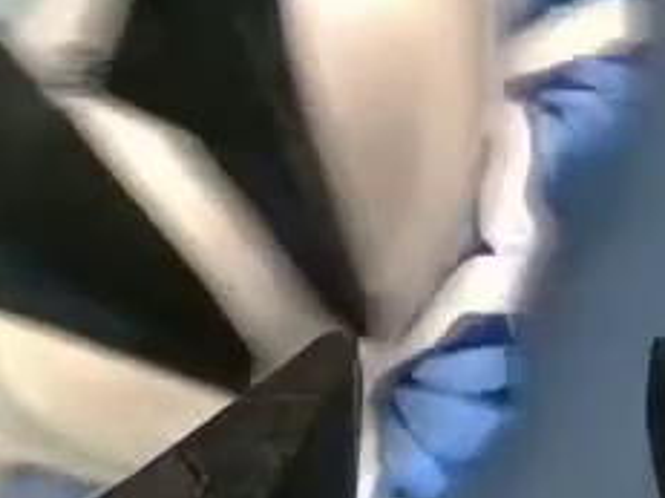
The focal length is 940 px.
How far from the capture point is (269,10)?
0.11 metres

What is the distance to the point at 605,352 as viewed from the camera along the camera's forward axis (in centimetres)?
14.7

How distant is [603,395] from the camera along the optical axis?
145mm

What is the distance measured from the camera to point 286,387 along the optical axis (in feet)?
0.30

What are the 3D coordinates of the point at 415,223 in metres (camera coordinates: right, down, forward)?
(0.012, -0.004, 0.133)

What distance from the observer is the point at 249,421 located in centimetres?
8.3

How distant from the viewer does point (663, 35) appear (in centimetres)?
16.2

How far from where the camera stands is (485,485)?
15.2cm

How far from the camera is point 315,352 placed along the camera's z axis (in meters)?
0.10

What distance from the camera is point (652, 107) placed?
15.9cm
